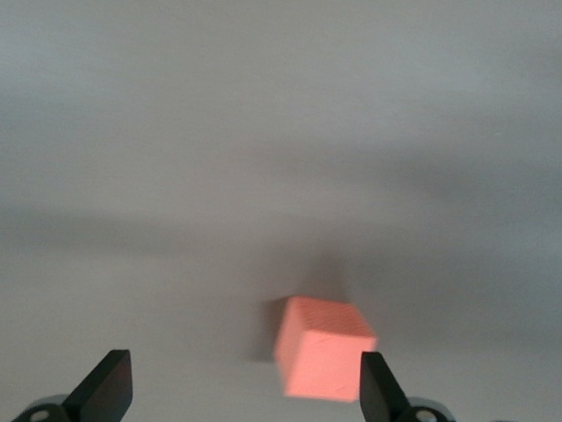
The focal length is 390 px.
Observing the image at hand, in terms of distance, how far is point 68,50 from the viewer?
10.73 inches

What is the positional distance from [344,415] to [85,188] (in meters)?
0.33

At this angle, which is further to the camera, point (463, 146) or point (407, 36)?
point (463, 146)

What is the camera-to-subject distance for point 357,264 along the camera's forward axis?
13.84 inches

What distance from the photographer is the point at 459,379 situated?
404 mm

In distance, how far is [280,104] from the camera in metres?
0.31

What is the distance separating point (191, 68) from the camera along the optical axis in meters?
0.29

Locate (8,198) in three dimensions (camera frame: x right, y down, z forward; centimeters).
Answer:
(-20.8, -1.0, 28.9)

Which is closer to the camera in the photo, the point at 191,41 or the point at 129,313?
the point at 191,41

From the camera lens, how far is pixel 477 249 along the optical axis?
14.51 inches

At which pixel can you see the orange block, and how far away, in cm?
(323, 349), 30.0 cm

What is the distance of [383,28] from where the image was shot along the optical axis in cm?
30.5

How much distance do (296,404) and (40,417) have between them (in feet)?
1.05

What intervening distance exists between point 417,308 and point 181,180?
251mm

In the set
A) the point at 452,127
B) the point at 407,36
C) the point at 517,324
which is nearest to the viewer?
the point at 407,36

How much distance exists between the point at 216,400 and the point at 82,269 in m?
0.17

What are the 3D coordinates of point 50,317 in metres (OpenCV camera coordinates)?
(-0.194, 0.089, 0.316)

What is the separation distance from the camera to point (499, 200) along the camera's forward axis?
35.9 centimetres
